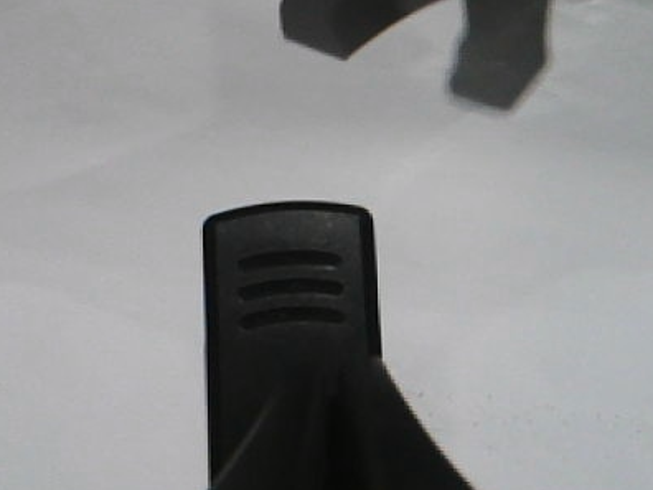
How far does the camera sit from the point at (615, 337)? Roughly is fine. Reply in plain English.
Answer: About 0.23 metres.
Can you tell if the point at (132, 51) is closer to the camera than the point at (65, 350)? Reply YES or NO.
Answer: NO
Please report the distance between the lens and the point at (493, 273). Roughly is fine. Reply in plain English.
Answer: About 0.24 metres.
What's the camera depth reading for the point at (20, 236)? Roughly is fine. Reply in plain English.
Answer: The point at (20, 236) sits about 0.25 metres away.
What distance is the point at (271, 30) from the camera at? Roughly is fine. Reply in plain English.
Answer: Close to 0.28 metres.
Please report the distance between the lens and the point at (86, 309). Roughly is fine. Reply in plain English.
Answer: The point at (86, 309) sits about 0.24 metres away.
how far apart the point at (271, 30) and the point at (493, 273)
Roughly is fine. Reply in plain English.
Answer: My estimate is 0.12 metres.
